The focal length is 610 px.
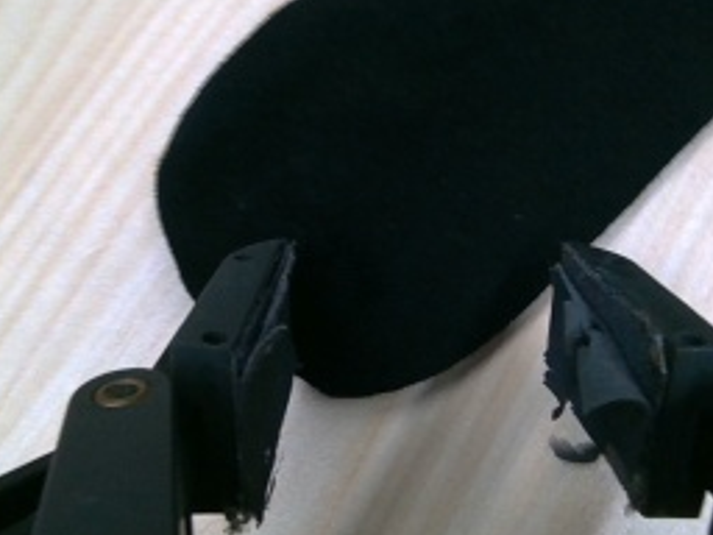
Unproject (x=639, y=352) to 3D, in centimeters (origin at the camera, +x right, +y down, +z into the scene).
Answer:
(3.5, 1.0, 7.3)

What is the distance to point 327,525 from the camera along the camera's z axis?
114 millimetres

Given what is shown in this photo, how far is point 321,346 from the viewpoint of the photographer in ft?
0.333

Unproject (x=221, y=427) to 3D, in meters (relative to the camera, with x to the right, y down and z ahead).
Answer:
(-0.016, 0.019, 0.072)

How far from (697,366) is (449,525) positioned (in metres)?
0.061

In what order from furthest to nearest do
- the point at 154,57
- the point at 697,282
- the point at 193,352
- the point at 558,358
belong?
the point at 154,57, the point at 697,282, the point at 558,358, the point at 193,352

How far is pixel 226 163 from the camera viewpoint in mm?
116

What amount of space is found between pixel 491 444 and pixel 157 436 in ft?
0.233

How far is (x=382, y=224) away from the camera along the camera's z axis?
10.8 cm

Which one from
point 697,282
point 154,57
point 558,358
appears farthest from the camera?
point 154,57

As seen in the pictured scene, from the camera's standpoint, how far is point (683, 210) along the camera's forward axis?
4.72 inches

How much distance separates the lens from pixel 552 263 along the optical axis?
0.102 meters

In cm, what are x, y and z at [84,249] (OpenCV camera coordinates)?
(-5.9, -0.4, 13.3)

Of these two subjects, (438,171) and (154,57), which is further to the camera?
(154,57)

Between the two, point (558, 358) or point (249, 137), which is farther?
point (249, 137)

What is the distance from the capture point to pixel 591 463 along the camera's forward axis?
0.111 meters

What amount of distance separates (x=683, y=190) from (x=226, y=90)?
0.095 meters

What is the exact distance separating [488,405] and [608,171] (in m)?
0.054

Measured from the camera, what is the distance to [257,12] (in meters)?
0.142

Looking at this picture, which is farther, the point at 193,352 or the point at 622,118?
the point at 622,118

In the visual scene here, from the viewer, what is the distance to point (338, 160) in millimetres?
114

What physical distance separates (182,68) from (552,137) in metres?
0.085
